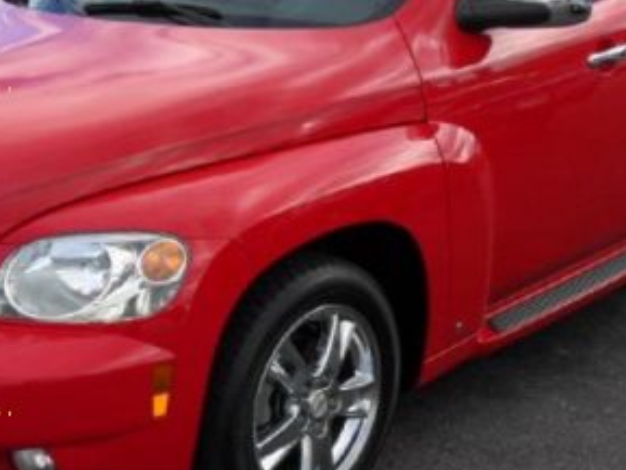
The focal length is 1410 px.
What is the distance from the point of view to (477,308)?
4094mm

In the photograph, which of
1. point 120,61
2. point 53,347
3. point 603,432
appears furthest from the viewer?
point 603,432

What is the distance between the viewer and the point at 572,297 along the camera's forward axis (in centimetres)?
455

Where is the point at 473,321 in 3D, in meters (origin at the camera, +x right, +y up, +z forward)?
(0.46, -0.25, 4.10)

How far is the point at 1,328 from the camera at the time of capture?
10.1ft

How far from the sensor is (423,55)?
12.7 feet

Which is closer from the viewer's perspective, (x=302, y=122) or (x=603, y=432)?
(x=302, y=122)

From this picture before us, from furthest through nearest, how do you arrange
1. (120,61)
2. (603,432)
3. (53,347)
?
1. (603,432)
2. (120,61)
3. (53,347)

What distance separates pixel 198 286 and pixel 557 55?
1.64 metres

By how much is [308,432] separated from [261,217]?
67 cm

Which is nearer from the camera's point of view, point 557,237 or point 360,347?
point 360,347

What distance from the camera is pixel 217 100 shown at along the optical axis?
345 cm

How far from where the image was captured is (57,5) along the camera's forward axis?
4358 millimetres

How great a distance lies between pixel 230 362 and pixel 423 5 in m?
1.23

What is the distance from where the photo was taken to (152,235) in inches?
124

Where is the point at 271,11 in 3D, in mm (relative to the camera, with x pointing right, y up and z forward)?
(-117, 636, 4006)

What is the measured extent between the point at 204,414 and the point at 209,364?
5.6 inches

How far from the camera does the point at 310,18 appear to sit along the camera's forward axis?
3.95 metres

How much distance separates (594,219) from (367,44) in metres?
1.22

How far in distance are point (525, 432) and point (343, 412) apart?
808mm

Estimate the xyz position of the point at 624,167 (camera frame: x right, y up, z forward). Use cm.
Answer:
(103, 22, 470)

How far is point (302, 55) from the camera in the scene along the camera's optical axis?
3.71 metres

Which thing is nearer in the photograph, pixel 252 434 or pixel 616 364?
pixel 252 434
